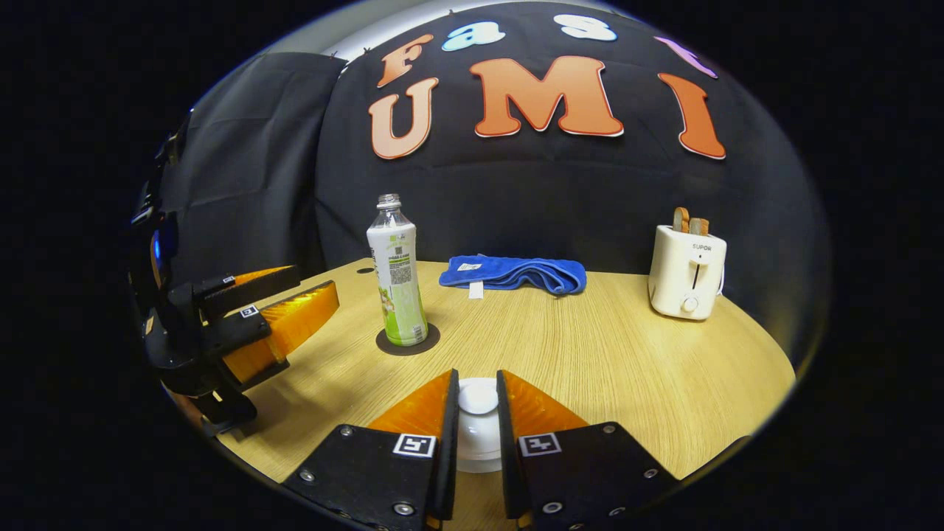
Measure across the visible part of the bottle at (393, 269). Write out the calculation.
Physical size ≈ 4.9 cm
Edge pixels: (376, 272), (416, 267)
Size in pixels = √((416 - 376)² + (272 - 267)²) = 40 px
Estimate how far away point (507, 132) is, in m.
0.498
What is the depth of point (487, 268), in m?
0.612
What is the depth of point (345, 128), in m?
0.663
